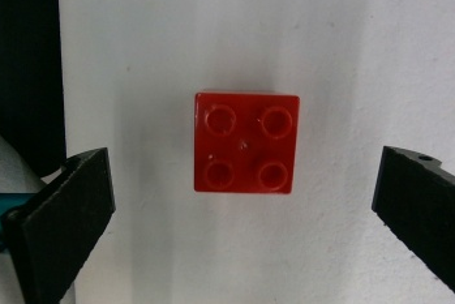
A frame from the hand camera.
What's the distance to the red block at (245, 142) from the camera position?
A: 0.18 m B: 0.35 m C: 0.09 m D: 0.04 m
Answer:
C
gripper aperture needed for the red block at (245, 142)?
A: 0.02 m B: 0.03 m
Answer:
B
